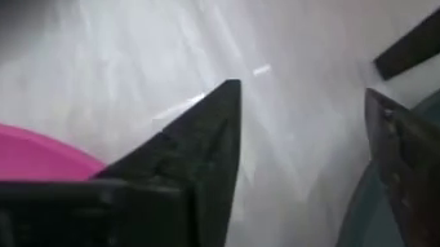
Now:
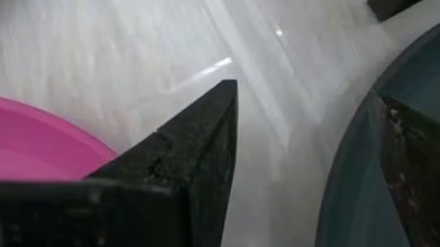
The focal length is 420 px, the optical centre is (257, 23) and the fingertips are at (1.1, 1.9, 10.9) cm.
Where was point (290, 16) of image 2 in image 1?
[301, 68]
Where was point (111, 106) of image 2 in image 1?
[127, 140]
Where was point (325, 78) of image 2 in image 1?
[333, 129]
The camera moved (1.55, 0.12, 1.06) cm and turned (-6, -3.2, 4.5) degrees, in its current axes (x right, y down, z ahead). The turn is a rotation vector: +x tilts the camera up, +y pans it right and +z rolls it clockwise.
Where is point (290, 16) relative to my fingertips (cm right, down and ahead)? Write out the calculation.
Match in image 1: (301, 68)
Lens distortion: small
With the camera's turn undone = (301, 68) rotated by (6, 3.2, -4.5) degrees = (326, 20)
Parallax in x = 326 - 290 = 36 px
Pixels from centre = 326 - 257 = 69 px
Depth = (focal length * move right - pixels from centre * move ahead) / parallax = (420 * 1.55 - 69 * 1.06) / 36 = (651 - 73.14) / 36 = 577.86 / 36 = 16.1 cm
Right of the camera = (x - centre x) * depth / focal length = (290 - 257) * 16.1 / 420 = 1.3 cm
Down from the camera = (y - centre y) * depth / focal length = (16 - 23) * 16.1 / 420 = -0.3 cm
Offset = (right, down, depth) - fingertips = (1.3, -0.3, 16.1) - (1.1, 1.9, 10.9) = (0.2, -2.2, 5.2) cm
Is that point where the fingertips would close? no
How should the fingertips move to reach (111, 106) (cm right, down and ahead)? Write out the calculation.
Match in image 1: (127, 140)
Lens distortion: small
With the camera's turn undone = (127, 140) rotated by (6, 3.2, -4.5) degrees = (163, 101)
Parallax in x = 163 - 111 = 52 px
Pixels from centre = 163 - 257 = -94 px
Depth = (focal length * move right - pixels from centre * move ahead) / parallax = (420 * 1.55 - (-94) * 1.06) / 52 = (651 - (-99.64)) / 52 = 750.64 / 52 = 14.4 cm
Right of the camera = (x - centre x) * depth / focal length = (111 - 257) * 14.4 / 420 = -5.0 cm
Down from the camera = (y - centre y) * depth / focal length = (106 - 23) * 14.4 / 420 = 2.8 cm
Offset = (right, down, depth) - fingertips = (-5.0, 2.8, 14.4) - (1.1, 1.9, 10.9) = (-6.1, 0.9, 3.5) cm
Is that point where the fingertips would close? no
